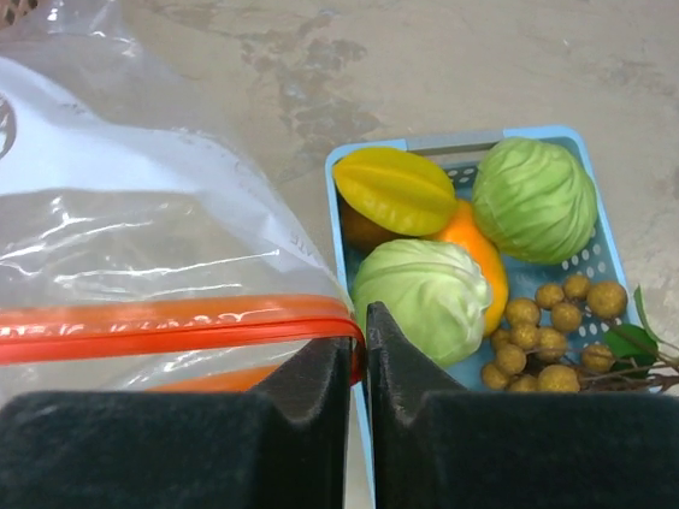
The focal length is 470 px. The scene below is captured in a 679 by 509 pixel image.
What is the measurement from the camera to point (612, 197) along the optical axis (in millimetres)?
448

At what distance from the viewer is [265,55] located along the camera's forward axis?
0.481 metres

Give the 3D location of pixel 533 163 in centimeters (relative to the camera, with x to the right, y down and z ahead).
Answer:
(13.4, -6.3, 31.8)

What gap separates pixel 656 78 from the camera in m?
0.488

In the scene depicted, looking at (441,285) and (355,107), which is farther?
(355,107)

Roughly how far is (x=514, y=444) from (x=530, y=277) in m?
0.415

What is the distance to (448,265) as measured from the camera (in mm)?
299

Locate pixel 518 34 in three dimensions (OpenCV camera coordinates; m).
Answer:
(0.192, -0.237, 0.499)

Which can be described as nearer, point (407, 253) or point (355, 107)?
point (407, 253)

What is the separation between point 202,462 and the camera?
1.44 inches

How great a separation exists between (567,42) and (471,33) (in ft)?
0.349

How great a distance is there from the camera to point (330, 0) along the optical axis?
0.502 metres

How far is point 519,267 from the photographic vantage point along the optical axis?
420 millimetres

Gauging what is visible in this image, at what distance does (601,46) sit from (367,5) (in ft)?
0.843

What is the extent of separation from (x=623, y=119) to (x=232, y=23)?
414 millimetres

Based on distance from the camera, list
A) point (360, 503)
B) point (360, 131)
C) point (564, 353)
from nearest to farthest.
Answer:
point (564, 353) < point (360, 503) < point (360, 131)

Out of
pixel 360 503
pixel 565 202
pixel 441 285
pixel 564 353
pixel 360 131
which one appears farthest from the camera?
pixel 360 131

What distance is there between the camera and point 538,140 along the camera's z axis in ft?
1.218

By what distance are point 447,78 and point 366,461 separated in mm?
370

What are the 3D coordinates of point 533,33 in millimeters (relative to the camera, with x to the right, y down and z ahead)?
(210, -239, 500)

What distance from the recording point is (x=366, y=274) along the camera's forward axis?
0.322m

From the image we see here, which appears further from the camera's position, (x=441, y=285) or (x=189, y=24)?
(x=189, y=24)

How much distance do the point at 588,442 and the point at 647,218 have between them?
1.646ft
